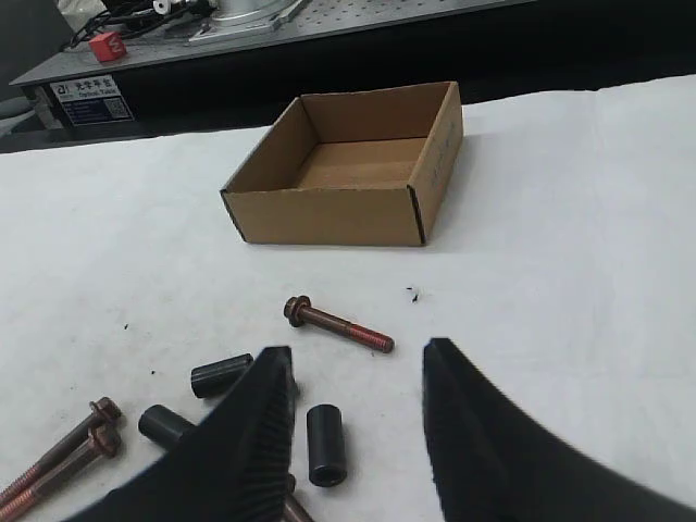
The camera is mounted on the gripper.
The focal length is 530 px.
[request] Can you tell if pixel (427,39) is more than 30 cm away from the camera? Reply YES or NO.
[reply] YES
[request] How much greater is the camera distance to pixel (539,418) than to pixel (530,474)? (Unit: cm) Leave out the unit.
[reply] 17.4
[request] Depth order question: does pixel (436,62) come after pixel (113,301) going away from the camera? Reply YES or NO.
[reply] YES
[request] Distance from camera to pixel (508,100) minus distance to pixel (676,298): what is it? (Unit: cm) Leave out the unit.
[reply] 21.6
